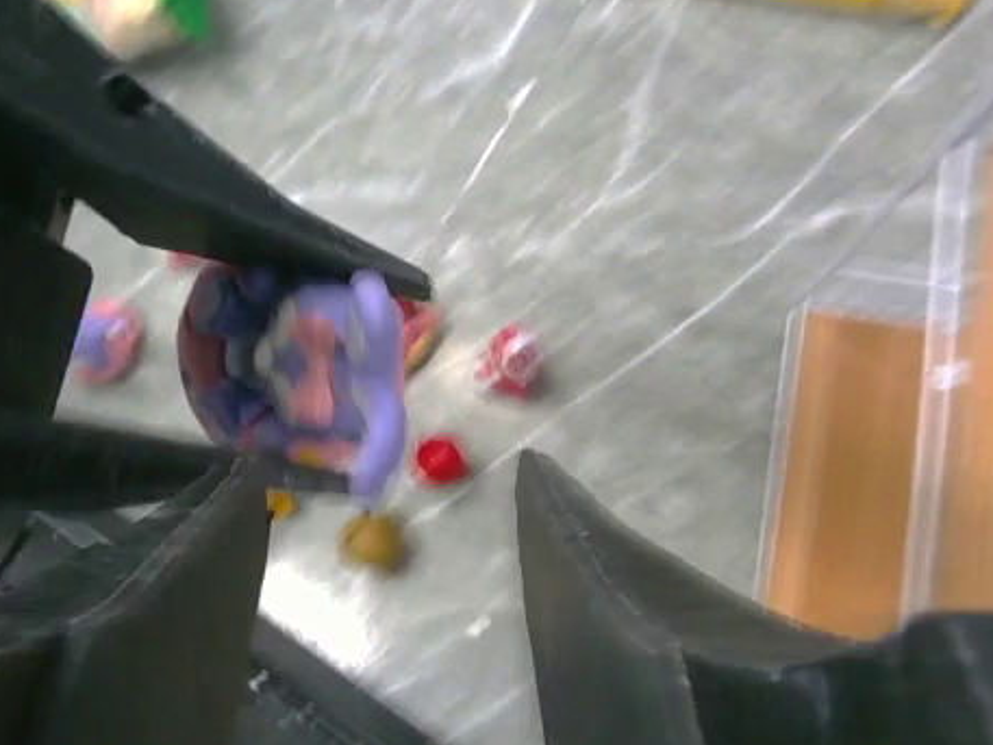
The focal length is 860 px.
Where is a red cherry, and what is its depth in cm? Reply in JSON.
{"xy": [440, 463], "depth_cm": 54.6}
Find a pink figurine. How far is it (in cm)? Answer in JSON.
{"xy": [507, 365], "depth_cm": 54.4}
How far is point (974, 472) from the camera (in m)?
0.301
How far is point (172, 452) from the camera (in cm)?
16.3
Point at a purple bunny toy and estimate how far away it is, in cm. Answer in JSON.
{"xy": [290, 370], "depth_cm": 17.7}
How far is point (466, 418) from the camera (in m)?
0.598
